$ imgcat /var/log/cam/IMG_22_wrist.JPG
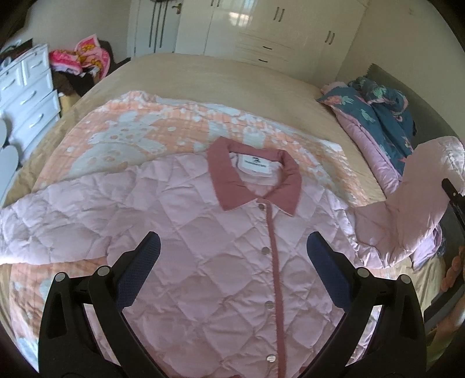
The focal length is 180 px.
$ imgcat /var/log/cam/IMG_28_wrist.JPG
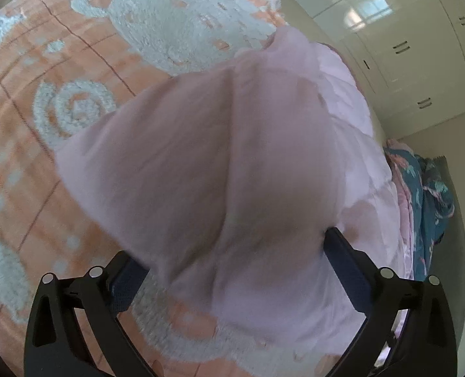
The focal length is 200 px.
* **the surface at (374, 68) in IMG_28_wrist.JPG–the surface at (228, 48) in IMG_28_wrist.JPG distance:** 251.9 centimeters.
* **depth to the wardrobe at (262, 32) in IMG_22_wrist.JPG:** 169.1 centimeters.
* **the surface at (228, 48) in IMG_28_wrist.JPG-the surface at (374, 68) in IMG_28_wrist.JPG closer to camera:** The surface at (228, 48) in IMG_28_wrist.JPG.
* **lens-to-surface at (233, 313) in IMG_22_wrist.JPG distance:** 22.7 centimeters.
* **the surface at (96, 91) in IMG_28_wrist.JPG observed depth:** 10.3 centimeters.
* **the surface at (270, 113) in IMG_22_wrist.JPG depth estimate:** 71.9 centimeters.
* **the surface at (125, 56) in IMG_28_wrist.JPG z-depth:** 11.9 centimeters.
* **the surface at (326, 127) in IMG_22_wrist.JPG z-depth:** 82.7 centimeters.
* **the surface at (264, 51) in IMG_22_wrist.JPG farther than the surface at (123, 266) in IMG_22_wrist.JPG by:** 185.6 centimeters.
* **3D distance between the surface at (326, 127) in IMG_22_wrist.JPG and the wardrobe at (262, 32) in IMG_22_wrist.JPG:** 191.1 centimeters.
